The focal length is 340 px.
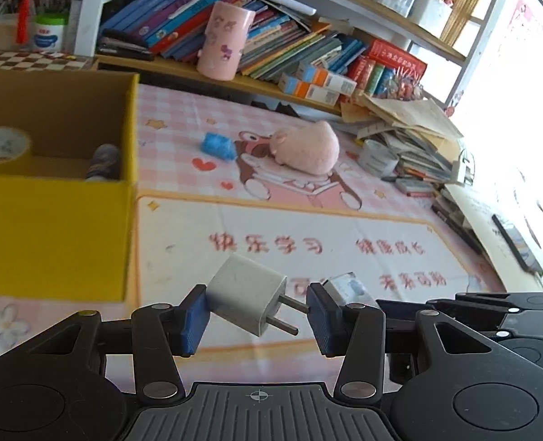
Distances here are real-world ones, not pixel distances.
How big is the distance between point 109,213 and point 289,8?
2.311 feet

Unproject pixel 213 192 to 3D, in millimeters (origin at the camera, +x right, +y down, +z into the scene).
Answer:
(-71, -35, 411)

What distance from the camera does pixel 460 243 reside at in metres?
0.564

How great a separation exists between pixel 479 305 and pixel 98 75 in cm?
40.1

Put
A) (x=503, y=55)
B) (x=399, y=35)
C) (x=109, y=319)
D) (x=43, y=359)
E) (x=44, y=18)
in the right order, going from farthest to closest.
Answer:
(x=503, y=55) > (x=399, y=35) > (x=44, y=18) > (x=109, y=319) > (x=43, y=359)

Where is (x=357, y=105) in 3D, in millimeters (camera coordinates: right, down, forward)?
(225, -299, 827)

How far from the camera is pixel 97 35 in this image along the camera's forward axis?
0.533m

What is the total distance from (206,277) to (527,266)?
1.814 feet

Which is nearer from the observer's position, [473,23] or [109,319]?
[109,319]

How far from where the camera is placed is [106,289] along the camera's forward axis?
9.10 inches

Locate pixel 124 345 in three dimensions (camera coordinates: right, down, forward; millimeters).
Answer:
(-41, 35, 84)

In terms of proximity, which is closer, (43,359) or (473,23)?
(43,359)

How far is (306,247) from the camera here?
393 mm

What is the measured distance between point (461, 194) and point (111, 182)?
657 millimetres

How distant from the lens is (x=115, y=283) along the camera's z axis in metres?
0.230

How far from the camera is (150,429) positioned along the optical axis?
0.048 m

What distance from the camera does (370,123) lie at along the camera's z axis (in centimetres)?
75.3

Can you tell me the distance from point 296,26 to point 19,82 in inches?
25.16

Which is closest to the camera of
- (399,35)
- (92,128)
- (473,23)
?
(92,128)

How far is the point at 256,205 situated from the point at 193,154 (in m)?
0.126

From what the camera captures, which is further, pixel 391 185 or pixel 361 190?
pixel 391 185

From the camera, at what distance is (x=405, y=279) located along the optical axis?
41.3 cm

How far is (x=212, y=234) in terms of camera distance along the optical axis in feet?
1.153
